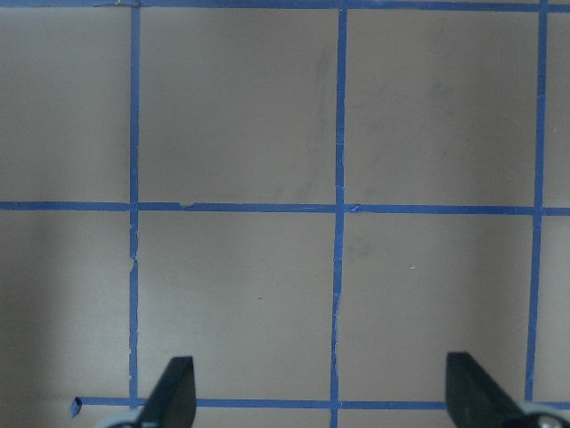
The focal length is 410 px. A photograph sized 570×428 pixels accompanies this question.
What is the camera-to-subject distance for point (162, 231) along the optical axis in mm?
488

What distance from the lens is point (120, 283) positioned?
0.490m

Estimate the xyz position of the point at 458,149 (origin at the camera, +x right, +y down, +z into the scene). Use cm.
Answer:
(20.2, -7.8, 48.5)

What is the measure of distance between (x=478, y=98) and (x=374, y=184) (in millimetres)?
157

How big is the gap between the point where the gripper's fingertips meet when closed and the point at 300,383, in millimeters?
365

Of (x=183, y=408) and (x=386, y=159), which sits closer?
(x=183, y=408)

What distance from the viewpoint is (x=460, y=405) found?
13.3cm

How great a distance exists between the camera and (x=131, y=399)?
495 mm

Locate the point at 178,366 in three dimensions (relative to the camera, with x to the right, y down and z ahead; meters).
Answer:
(-0.036, 0.050, 0.137)

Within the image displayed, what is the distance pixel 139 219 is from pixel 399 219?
1.006ft

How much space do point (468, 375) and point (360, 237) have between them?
0.363 metres

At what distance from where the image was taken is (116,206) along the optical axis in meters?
0.487

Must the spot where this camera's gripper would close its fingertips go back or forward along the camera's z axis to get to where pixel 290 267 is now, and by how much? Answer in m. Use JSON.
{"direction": "forward", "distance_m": 0.330}

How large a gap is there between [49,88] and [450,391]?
0.519 m

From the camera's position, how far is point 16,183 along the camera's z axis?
0.486m

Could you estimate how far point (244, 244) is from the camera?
490 millimetres

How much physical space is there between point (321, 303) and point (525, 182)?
0.281m

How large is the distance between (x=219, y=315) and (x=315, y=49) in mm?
332

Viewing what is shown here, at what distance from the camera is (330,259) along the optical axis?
490mm

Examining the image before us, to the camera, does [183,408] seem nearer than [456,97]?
Yes

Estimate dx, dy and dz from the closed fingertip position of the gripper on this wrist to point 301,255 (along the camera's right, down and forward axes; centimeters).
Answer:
(0.6, -1.0, 33.0)

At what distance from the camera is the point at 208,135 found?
0.484m

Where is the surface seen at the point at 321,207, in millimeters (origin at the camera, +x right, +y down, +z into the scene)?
(41, -10, 488)

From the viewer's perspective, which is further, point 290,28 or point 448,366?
point 290,28

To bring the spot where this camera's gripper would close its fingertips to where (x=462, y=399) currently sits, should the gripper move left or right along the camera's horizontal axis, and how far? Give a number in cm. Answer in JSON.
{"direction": "right", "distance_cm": 4.4}
